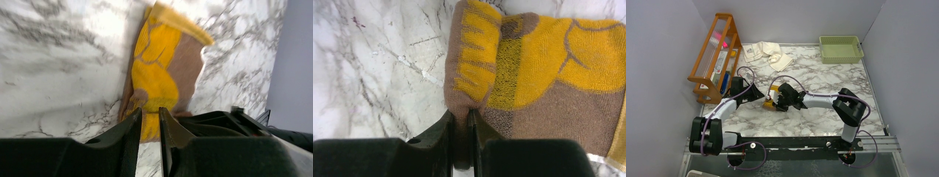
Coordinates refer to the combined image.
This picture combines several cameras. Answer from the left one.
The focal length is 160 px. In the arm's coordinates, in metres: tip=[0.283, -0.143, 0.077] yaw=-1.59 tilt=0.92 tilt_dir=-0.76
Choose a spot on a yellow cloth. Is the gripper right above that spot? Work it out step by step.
Yellow cloth: at (158, 73)
Spot straight below the gripper: (115, 95)
Gap right in the picture ≈ 0.057 m
Gap up in the picture ≈ 0.023 m
Picture right, in the arm's axes = (cos(yaw), sin(yaw)) = (cos(-1.59), sin(-1.59)) = (-0.019, -1.000)
Picture up, in the arm's axes = (-sin(yaw), cos(yaw)) = (1.000, -0.019)
Move = gap right × picture right + gap up × picture up = 0.057 × (-0.019, -1.000) + 0.023 × (1.000, -0.019) = (0.022, -0.057) m
Target = tip + move = (0.283, -0.143) + (0.022, -0.057) = (0.305, -0.200) m
Length of the move = √(0.022² + (-0.057)²) = 0.061 m
Lined up (within 0.02 m)? 0.061 ≥ 0.02, so no
